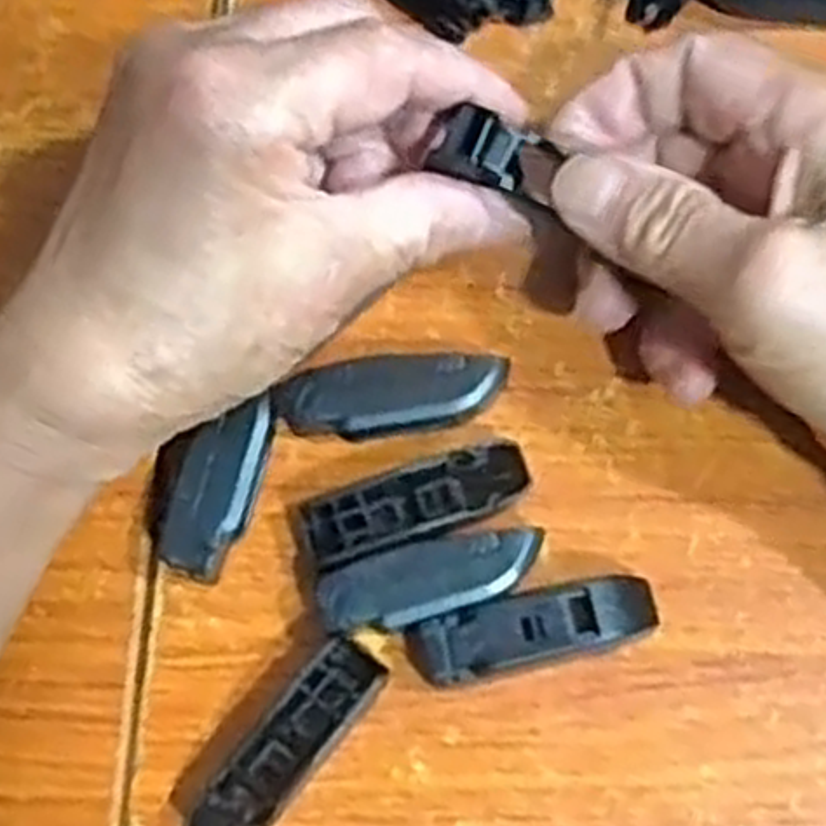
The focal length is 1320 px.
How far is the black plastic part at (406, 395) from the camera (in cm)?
33.3
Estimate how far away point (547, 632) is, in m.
0.306
